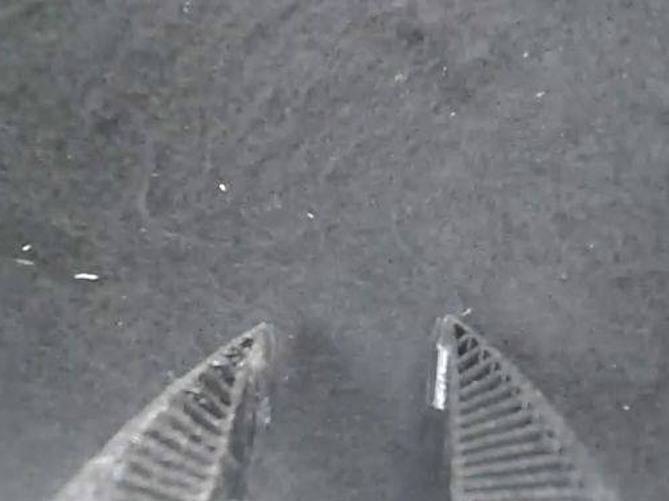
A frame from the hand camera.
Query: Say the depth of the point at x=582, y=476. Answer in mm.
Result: 88 millimetres.
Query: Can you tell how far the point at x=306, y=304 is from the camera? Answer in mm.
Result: 130 millimetres.
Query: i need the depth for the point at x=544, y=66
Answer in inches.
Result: 5.0 inches.
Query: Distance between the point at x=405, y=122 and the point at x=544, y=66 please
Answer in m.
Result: 0.031 metres.
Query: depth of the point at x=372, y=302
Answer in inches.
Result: 5.1 inches.
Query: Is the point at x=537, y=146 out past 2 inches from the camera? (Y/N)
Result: Y.
